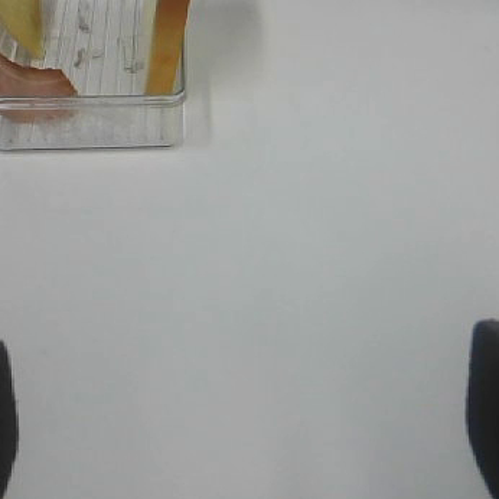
[request] How far ahead along the tool axis is the bacon strip from the TCP? Measure in m.
[reply] 0.344m
[request] Test item: indicate whether the bacon strip is located left or right of the gripper.
[reply] left
